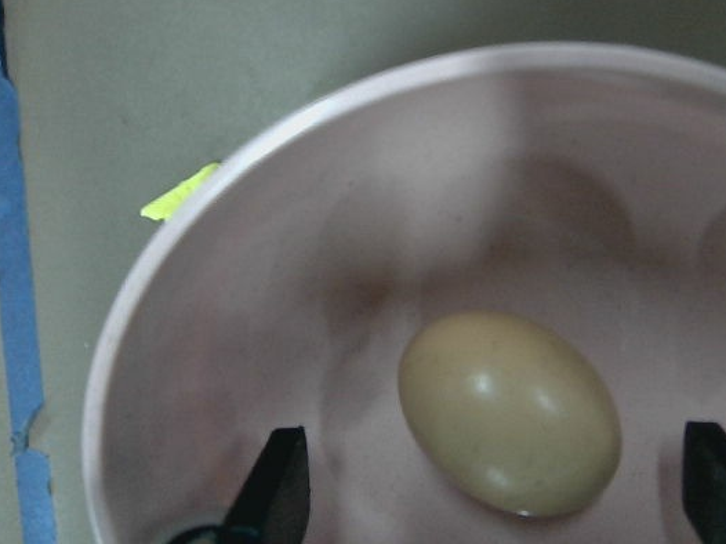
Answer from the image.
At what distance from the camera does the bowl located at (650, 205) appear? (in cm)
About 14.8 centimeters
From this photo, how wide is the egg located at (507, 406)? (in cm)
About 5.6 centimeters
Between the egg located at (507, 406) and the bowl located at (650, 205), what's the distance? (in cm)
About 5.7 centimeters
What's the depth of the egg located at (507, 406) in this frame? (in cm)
About 14.2 centimeters
